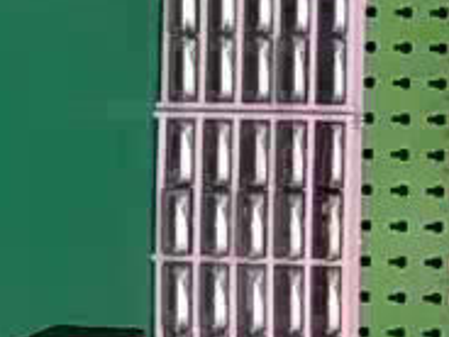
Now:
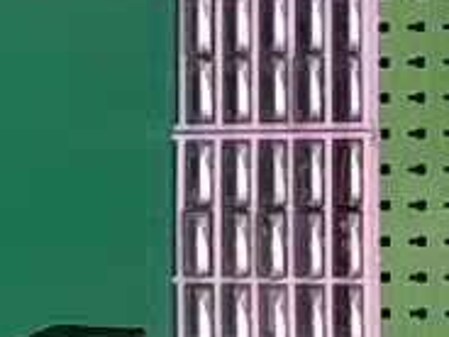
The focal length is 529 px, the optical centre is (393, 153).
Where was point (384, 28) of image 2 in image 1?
[371, 12]
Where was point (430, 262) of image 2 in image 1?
[410, 247]
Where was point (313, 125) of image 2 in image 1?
[296, 106]
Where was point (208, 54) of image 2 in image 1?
[192, 32]
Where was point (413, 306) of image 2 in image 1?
[392, 291]
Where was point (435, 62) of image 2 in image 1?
[421, 48]
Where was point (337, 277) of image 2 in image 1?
[316, 258]
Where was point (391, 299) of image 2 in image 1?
[371, 283]
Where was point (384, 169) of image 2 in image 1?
[367, 154]
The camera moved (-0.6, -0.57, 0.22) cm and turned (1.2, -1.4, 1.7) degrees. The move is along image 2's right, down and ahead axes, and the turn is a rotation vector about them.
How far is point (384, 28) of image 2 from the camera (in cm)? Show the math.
Same point in image 1: (371, 12)
Lens distortion: small
Without the rotation = (371, 12) rotated by (-1.2, 1.4, -1.7) degrees = (380, 24)
Disparity in x = 380 - 384 = -4 px, too small to triangulate
Depth by eye ≈ 75.6 cm
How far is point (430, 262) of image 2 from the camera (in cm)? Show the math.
Same point in image 1: (410, 247)
Lens distortion: small
Without the rotation = (410, 247) rotated by (-1.2, 1.4, -1.7) degrees = (426, 258)
Disparity in x = 426 - 430 = -4 px, too small to triangulate
Depth by eye ≈ 72.9 cm
